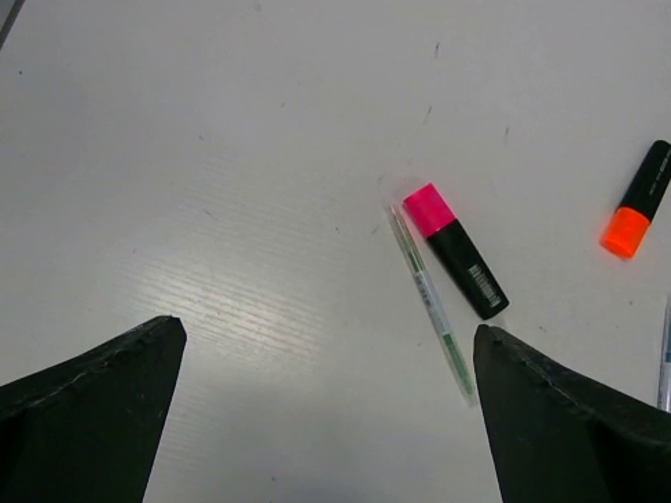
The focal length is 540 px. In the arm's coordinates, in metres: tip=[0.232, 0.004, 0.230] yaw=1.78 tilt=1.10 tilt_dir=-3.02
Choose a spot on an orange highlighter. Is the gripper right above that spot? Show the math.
Orange highlighter: at (629, 226)
Where the gripper would land: (284, 366)
Error right in the image ≈ 0.255 m
Error up in the image ≈ 0.106 m
Image right, in the arm's axes = (cos(yaw), sin(yaw)) = (cos(1.78), sin(1.78)) = (-0.208, 0.978)
Image up, in the arm's axes = (-sin(yaw), cos(yaw)) = (-0.978, -0.208)
Move = error right * image right + error up * image up = 0.255 * (-0.208, 0.978) + 0.106 * (-0.978, -0.208) = (-0.157, 0.227) m
Goal = tip + move = (0.232, 0.004) + (-0.157, 0.227) = (0.075, 0.231) m
Distance to move = sqrt((-0.157)^2 + 0.227^2) = 0.276 m
Lined up (within 0.02 m)? 0.276 >= 0.02, so no
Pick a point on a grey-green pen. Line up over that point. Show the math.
Grey-green pen: at (396, 220)
Where the gripper would land: (284, 366)
Error right in the image ≈ 0.077 m
Error up in the image ≈ 0.104 m
Image right, in the arm's axes = (cos(yaw), sin(yaw)) = (cos(1.78), sin(1.78)) = (-0.208, 0.978)
Image up, in the arm's axes = (-sin(yaw), cos(yaw)) = (-0.978, -0.208)
Move = error right * image right + error up * image up = 0.077 * (-0.208, 0.978) + 0.104 * (-0.978, -0.208) = (-0.118, 0.054) m
Goal = tip + move = (0.232, 0.004) + (-0.118, 0.054) = (0.114, 0.058) m
Distance to move = sqrt((-0.118)^2 + 0.054^2) = 0.130 m
Lined up before the move (within 0.02 m)? 0.130 >= 0.02, so no
